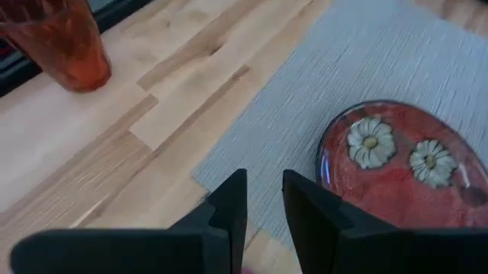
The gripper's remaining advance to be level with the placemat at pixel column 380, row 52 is 33.3 centimetres.
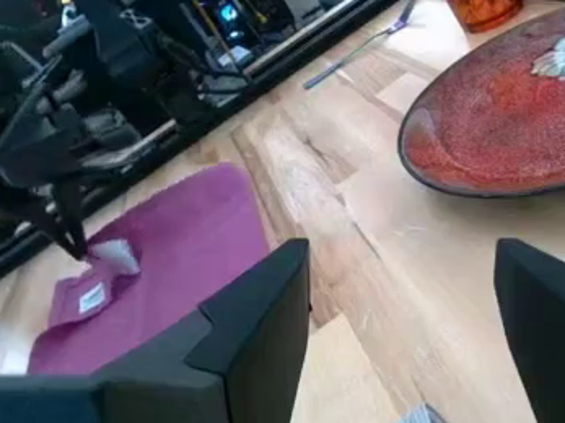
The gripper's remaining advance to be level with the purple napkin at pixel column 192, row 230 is 36.7 centimetres.
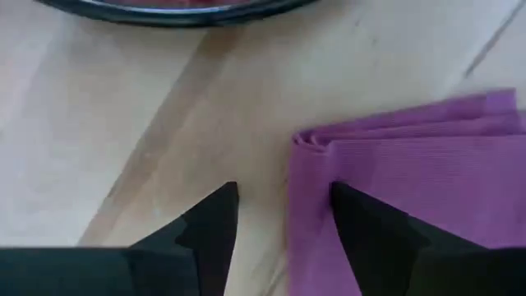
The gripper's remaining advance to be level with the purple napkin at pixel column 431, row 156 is 0.6 centimetres.
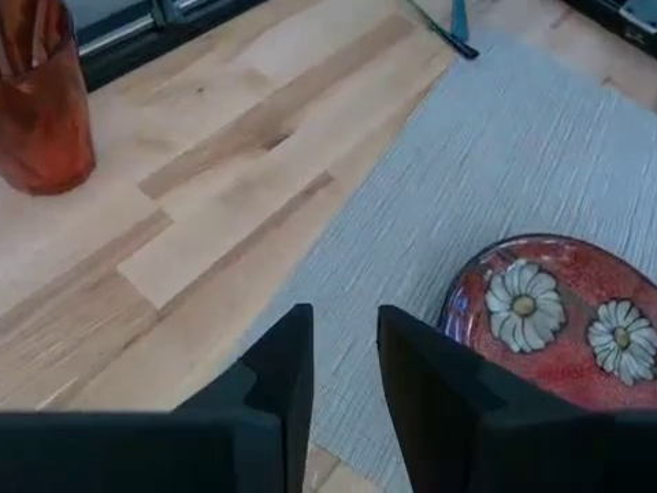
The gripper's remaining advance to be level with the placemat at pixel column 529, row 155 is 33.7 centimetres.
